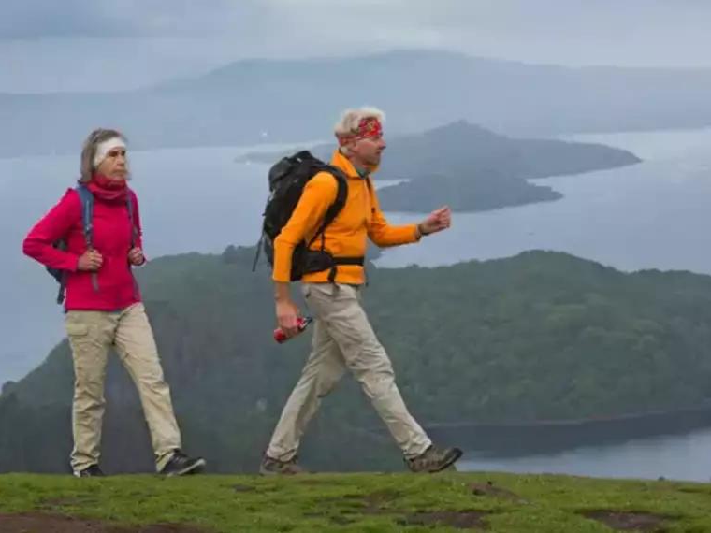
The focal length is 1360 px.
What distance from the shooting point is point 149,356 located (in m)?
9.59

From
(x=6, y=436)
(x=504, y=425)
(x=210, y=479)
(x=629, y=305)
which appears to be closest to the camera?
(x=210, y=479)

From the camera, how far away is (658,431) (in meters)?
54.4

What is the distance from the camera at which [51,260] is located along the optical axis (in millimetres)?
9374

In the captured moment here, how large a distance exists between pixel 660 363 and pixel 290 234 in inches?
2230

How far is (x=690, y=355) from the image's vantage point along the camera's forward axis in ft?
216

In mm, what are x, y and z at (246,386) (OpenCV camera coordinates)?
(-4056, 4473, 50717)

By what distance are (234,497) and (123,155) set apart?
8.87 ft

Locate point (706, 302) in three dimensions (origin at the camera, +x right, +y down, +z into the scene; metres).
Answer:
(17.62, 1.81, 68.38)

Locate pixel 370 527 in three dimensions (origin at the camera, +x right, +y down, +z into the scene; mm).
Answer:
(82, 1384, 7215)

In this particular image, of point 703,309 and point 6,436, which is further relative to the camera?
point 703,309

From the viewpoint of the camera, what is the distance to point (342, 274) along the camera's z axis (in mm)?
9461

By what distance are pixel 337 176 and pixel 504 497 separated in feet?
8.14

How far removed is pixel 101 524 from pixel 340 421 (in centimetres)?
3505

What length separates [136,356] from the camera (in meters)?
9.58

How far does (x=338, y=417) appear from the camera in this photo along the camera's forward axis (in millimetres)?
42469

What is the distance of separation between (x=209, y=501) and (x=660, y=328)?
62.0m

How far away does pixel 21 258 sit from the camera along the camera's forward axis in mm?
53527

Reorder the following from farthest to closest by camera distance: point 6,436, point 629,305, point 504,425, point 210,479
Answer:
point 629,305 → point 504,425 → point 6,436 → point 210,479

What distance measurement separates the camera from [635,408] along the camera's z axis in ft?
190

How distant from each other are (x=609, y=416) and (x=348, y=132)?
49498 millimetres

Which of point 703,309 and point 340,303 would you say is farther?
point 703,309

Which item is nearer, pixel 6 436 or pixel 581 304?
pixel 6 436
